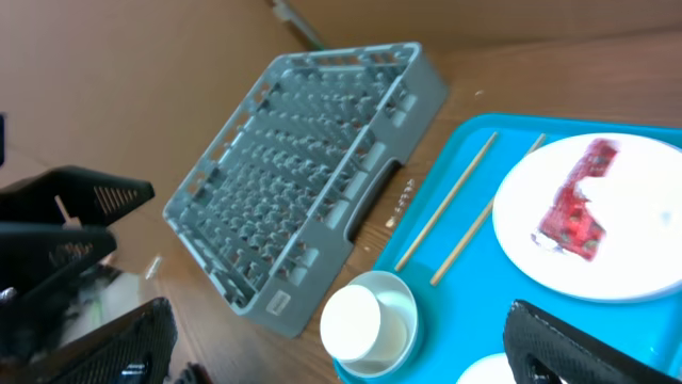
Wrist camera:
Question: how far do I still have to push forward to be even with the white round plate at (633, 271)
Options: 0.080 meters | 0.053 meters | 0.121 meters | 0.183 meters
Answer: 0.183 meters

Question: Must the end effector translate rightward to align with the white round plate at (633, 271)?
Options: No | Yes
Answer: Yes

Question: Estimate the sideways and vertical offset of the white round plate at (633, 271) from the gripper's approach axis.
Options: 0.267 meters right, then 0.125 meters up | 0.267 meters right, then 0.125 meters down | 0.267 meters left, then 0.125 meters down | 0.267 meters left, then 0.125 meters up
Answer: 0.267 meters right, then 0.125 meters down

